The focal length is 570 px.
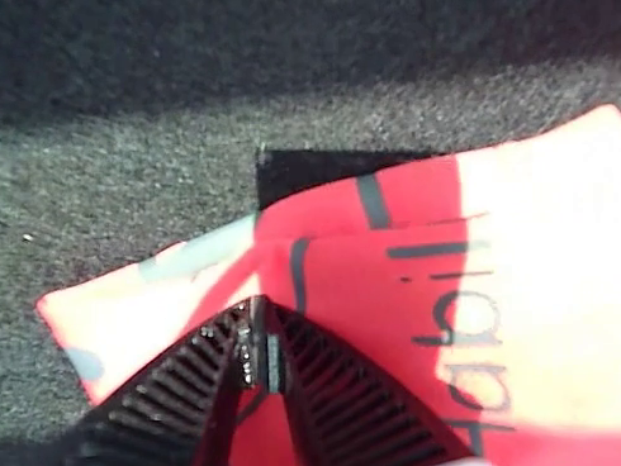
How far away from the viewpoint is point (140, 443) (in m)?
0.09

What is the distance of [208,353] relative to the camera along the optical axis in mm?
107

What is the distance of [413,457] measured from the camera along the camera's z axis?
8.7 centimetres

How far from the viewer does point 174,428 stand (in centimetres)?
9.1

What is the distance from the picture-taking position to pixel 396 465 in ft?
0.28

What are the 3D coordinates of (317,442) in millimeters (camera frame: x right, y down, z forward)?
(1, 33, 90)

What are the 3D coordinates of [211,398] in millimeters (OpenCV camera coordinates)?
(-17, 27, 96)

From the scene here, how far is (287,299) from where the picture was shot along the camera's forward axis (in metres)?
0.13

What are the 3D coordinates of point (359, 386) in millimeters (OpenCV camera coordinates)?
(9, 27, 100)

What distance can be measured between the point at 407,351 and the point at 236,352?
0.04 metres

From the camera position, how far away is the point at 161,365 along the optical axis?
0.336ft

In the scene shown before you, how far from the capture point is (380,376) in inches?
4.03

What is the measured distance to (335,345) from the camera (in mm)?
110
